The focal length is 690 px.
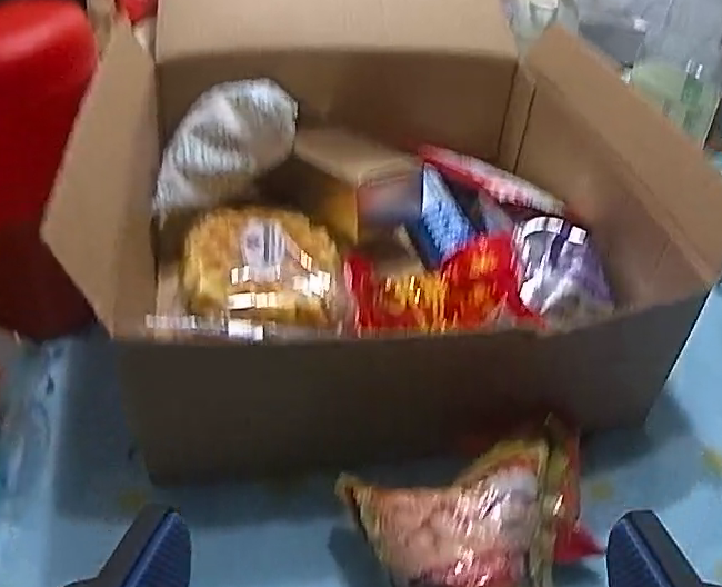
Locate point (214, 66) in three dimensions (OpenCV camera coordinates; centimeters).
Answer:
(-8.8, -13.7, 38.8)

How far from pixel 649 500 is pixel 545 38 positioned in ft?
0.926

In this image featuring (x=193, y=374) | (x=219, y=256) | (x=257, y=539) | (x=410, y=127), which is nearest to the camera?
(x=193, y=374)

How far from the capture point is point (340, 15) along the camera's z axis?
405 millimetres

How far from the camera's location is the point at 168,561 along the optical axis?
0.333 ft

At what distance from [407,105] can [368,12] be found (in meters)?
0.066

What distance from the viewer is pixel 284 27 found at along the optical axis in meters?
0.396

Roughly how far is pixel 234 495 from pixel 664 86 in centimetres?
34.1

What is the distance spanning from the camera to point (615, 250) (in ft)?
1.081

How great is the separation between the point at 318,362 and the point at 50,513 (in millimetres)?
132

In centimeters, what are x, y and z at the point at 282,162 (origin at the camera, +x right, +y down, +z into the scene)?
(-4.6, -7.6, 39.2)

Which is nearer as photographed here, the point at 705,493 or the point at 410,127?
the point at 705,493

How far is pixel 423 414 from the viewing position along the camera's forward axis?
0.839 feet

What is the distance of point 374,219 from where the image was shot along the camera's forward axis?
0.359 m

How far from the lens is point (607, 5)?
0.673 meters

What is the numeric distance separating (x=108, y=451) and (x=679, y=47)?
390mm

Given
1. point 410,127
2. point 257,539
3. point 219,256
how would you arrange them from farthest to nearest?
point 410,127, point 219,256, point 257,539

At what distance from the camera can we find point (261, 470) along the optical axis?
0.878 feet

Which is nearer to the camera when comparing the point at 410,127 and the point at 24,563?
the point at 24,563

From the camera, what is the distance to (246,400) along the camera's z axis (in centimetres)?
23.5

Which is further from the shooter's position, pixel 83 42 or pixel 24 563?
pixel 83 42

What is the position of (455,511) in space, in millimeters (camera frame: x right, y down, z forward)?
(30, 69, 207)

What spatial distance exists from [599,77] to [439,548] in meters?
0.267
